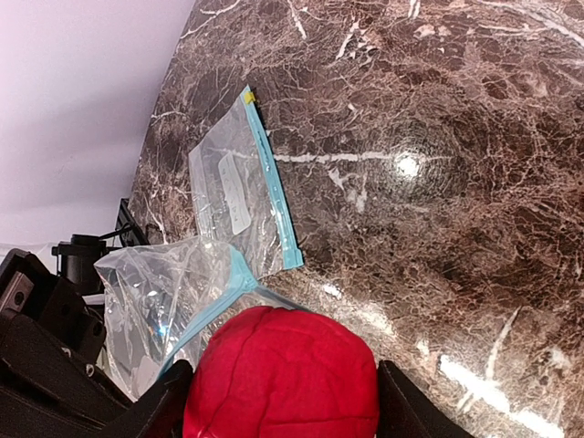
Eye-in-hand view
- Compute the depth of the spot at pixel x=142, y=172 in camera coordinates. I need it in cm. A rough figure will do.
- It's about 53 cm away.
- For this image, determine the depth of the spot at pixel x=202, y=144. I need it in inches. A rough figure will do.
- The depth is 15 in.
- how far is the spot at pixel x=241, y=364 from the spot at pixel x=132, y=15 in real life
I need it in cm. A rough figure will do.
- Best guess: 65 cm.
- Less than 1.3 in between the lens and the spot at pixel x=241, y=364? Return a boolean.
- false
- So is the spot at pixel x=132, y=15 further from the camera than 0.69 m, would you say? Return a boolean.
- false
